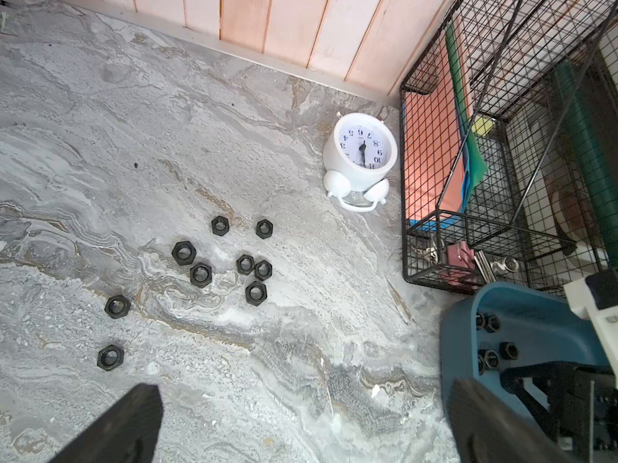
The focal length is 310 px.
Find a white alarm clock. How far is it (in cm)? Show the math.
Position in the image: (360, 153)
Opposite edges: (345, 208), (370, 116)
Apparent size = √((370 - 345)² + (208 - 116)²) = 95 px
Actual size ≈ 11.7 cm
Distance from the camera = focal length × actual size / apparent size = 310 × 11.7 / 95 = 38.2 cm
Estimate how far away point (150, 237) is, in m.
0.312
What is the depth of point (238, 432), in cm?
26.8
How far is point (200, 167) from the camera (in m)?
0.353
